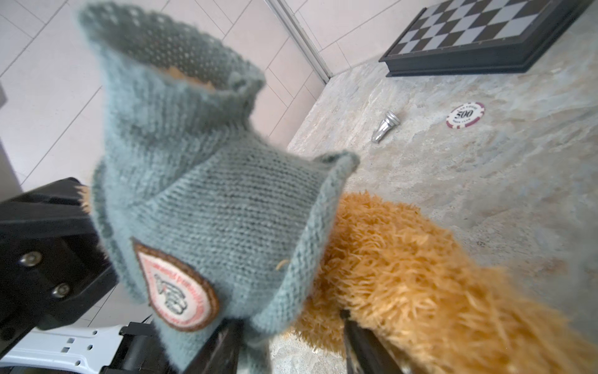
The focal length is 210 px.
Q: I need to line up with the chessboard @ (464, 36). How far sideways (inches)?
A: Best guess: 10.3 in right.
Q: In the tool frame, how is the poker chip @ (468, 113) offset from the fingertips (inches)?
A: Move the gripper 9.7 in right, 2.3 in up and 9.4 in forward.
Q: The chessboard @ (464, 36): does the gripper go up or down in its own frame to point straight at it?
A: Go up.
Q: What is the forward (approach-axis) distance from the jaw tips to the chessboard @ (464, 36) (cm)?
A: That'd be 31.4 cm.
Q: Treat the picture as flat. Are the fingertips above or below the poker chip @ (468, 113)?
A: In the picture, the fingertips are below the poker chip @ (468, 113).
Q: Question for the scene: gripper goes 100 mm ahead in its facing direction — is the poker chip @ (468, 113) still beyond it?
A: Yes.
